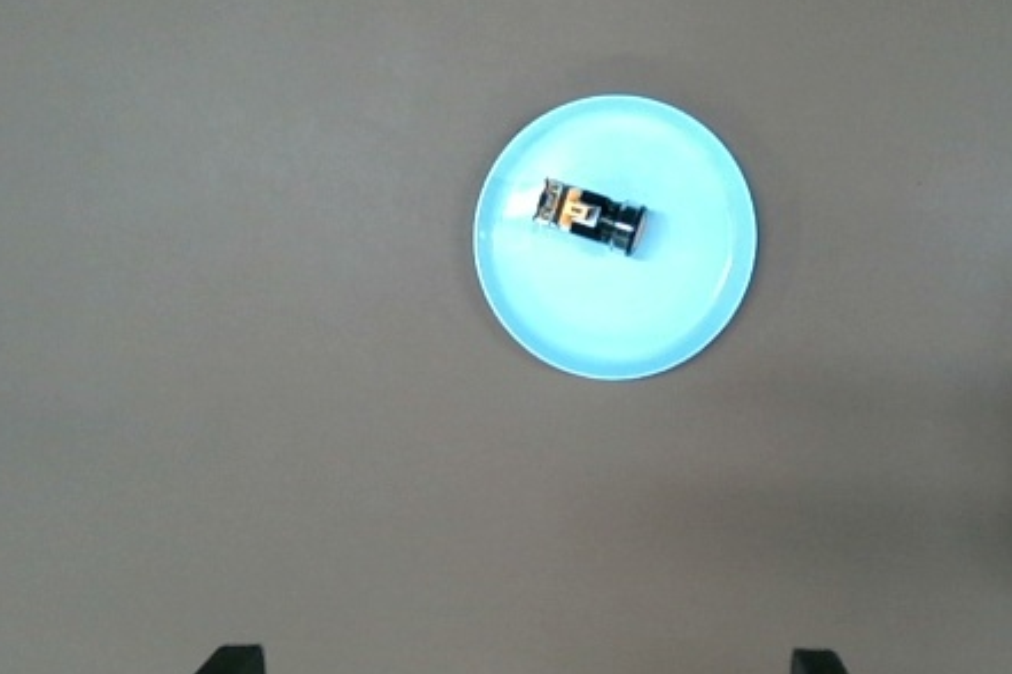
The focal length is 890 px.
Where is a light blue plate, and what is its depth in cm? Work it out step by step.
Pixel: (648, 319)
Edge pixels: (615, 95), (615, 381)
Apparent size = 381 - 95 = 286 px
Real size ≈ 18.8 cm
Depth = focal length × real size / apparent size = 890 × 18.8 / 286 = 58.5 cm
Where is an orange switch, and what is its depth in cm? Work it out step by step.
Pixel: (593, 218)
Edge pixels: (538, 199), (638, 231)
Apparent size = √((638 - 538)² + (231 - 199)²) = 105 px
Real size ≈ 6.7 cm
Depth = focal length × real size / apparent size = 890 × 6.7 / 105 = 56.8 cm
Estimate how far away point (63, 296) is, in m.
0.620
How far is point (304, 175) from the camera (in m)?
0.605
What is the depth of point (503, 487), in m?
0.623
